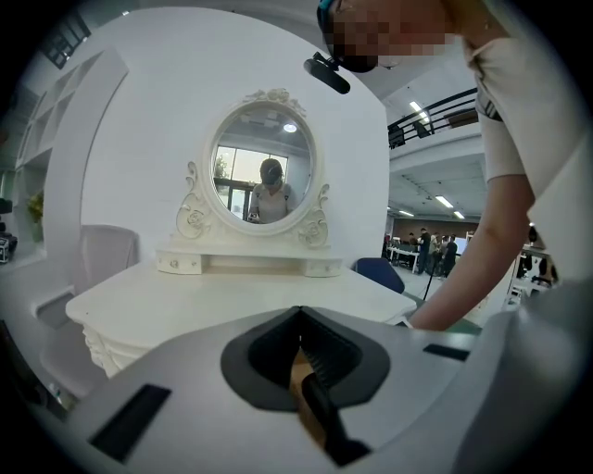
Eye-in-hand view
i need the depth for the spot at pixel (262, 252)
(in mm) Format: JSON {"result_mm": 483}
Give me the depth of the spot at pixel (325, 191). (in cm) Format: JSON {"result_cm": 58.7}
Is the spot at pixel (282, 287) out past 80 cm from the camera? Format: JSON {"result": false}
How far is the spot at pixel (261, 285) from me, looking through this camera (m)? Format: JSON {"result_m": 0.398}
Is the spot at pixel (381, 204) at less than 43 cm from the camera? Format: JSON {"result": false}
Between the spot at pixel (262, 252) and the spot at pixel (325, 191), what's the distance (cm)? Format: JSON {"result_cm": 36.8}
